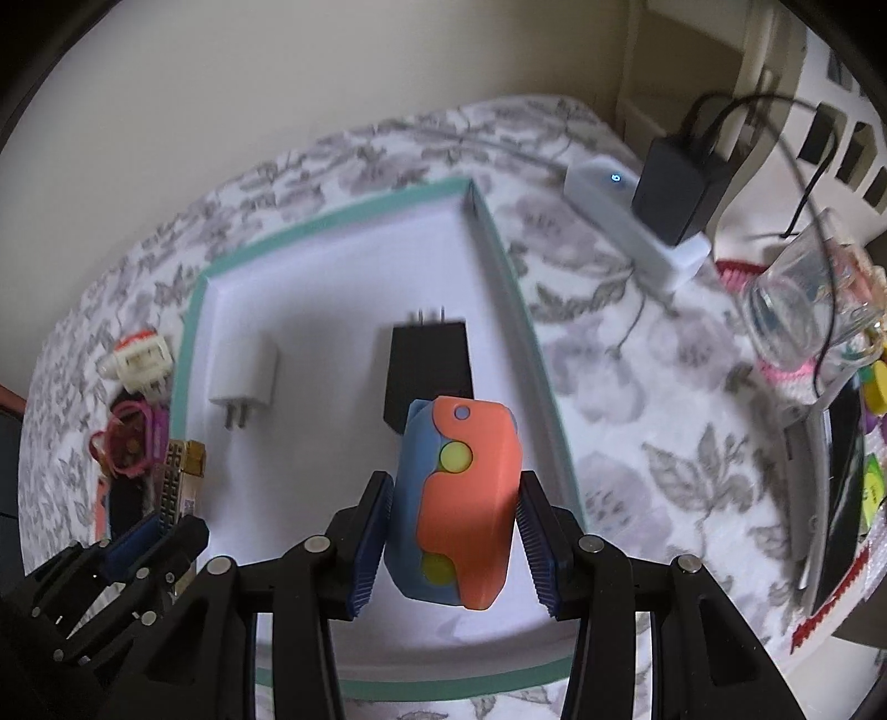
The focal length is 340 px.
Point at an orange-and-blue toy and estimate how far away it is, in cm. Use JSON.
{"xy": [448, 548], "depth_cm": 9.7}
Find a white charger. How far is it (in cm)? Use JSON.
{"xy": [241, 381], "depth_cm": 17.4}
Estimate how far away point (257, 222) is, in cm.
26.5
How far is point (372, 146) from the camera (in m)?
0.28
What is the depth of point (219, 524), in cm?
17.4
